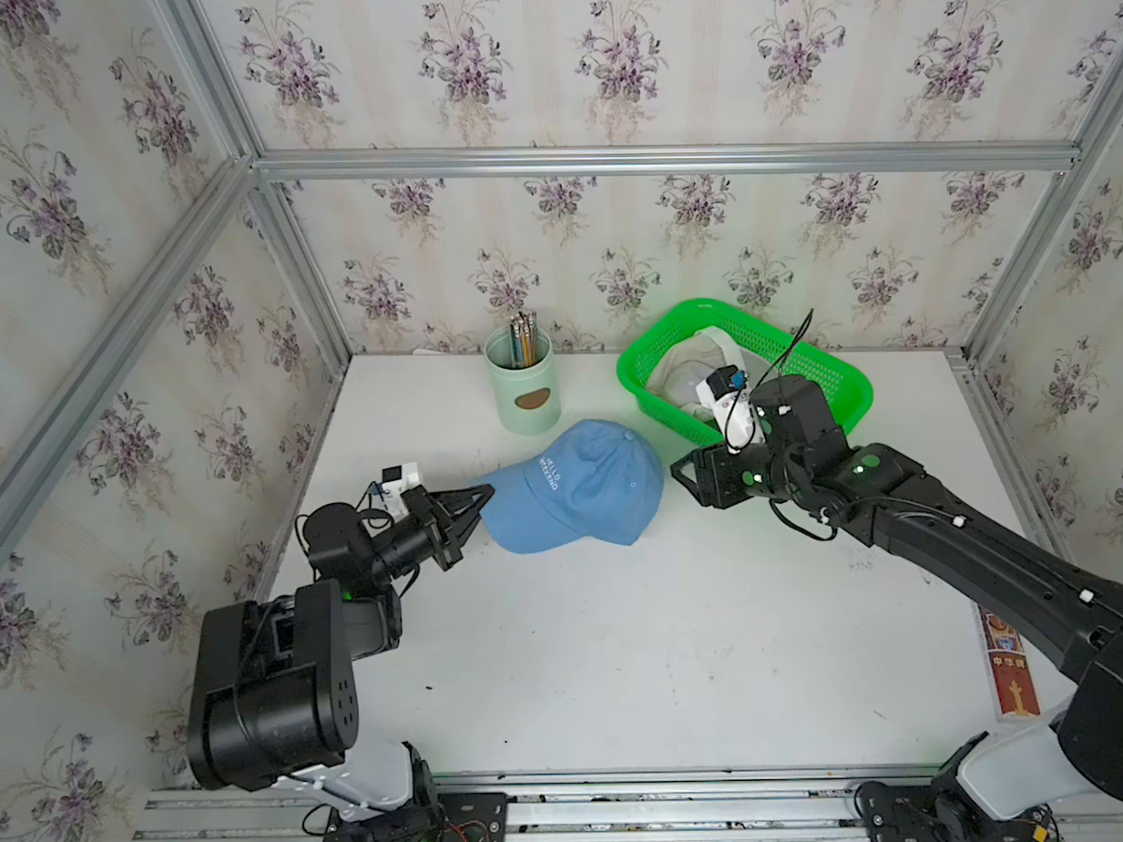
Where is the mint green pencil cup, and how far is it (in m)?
(530, 399), 1.034 m
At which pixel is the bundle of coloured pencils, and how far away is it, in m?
(523, 328), 1.025 m
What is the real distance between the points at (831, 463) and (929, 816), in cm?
44.1
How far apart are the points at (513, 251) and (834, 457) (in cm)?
70.2
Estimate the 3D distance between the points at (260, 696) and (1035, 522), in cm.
105.0
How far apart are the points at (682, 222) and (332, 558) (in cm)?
72.2
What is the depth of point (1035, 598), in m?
0.471
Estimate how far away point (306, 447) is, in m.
1.142
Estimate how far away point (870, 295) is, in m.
1.197
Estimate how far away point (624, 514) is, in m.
0.859
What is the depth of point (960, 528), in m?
0.518
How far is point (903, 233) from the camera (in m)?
1.101
